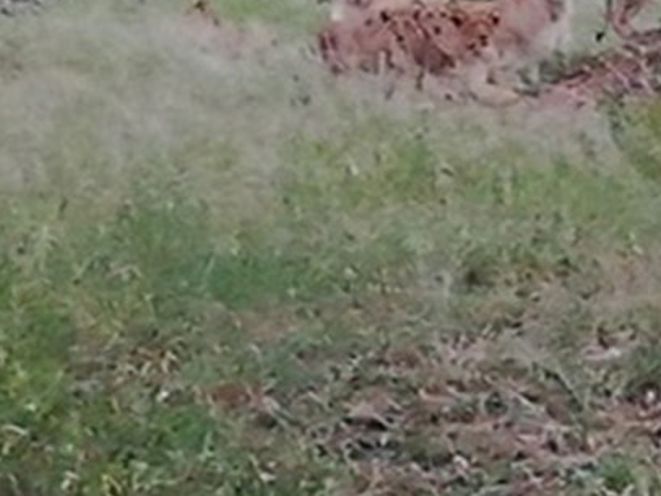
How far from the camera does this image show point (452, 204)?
962 cm

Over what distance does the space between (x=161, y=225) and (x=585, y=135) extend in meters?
3.62

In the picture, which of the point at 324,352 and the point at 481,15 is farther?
the point at 481,15

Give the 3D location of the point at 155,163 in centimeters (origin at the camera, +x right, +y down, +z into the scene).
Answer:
(-72, -35, 1051)

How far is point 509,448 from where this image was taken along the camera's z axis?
6360mm

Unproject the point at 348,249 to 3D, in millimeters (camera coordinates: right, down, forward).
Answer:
(61, 5, 8641)

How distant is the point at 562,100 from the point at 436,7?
1433 millimetres

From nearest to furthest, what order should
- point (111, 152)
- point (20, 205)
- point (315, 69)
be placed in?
point (20, 205), point (111, 152), point (315, 69)

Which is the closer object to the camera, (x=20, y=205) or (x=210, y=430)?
(x=210, y=430)

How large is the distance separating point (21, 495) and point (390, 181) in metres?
4.47

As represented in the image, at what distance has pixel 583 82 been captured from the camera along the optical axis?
15.2 metres

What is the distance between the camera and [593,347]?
24.1ft

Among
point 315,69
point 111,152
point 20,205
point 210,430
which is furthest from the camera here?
point 315,69

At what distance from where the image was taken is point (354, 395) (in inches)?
271

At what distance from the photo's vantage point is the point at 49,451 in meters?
6.18

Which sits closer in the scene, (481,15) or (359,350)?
(359,350)

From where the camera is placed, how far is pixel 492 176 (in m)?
10.3

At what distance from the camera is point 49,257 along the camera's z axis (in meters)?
8.14

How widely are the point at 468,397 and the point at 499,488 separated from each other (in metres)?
0.82

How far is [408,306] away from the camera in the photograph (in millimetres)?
7845

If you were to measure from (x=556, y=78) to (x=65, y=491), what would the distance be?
32.6 ft

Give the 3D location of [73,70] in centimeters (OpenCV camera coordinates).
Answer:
(-150, -103, 1501)

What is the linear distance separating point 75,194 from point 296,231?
1.03m
